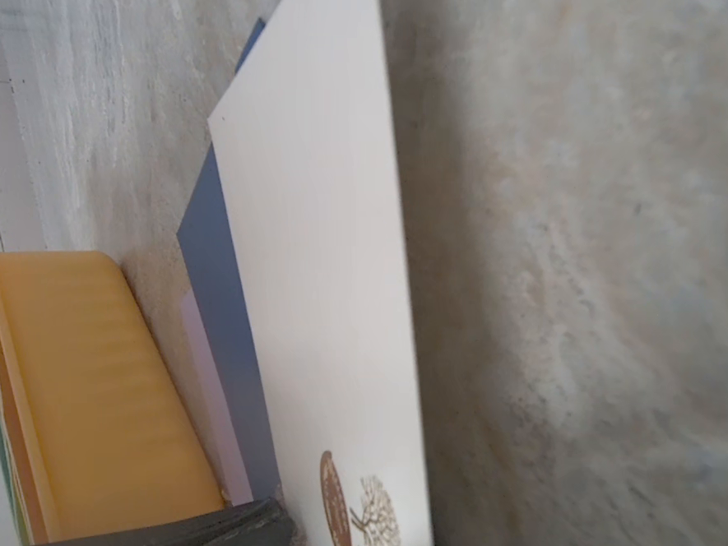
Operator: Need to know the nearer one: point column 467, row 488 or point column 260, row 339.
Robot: Point column 467, row 488
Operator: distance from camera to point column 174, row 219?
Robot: Approximately 0.250 m
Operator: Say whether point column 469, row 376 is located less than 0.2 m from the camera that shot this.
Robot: Yes
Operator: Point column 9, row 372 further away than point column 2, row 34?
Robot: No
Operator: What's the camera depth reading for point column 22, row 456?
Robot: Approximately 0.240 m
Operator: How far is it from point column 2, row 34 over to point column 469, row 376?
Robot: Approximately 0.804 m
